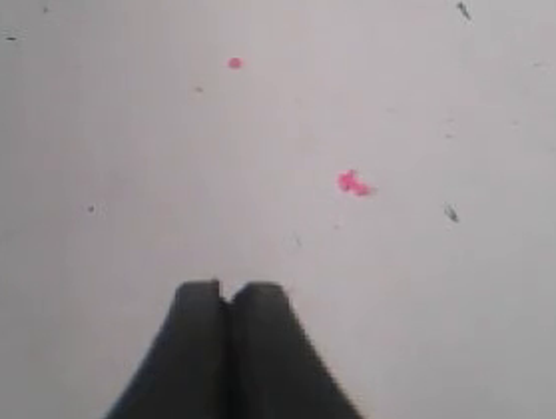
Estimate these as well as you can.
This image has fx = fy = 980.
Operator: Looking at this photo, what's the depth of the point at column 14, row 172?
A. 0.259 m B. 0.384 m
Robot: A
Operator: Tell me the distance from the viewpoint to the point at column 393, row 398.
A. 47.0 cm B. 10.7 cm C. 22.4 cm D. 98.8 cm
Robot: C
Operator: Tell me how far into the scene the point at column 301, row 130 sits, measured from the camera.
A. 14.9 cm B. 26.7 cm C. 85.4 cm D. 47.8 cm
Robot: B
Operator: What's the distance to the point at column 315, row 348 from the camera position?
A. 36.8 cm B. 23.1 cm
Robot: B
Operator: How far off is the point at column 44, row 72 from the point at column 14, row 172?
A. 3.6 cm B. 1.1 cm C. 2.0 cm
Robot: A
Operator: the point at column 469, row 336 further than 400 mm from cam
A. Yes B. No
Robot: B
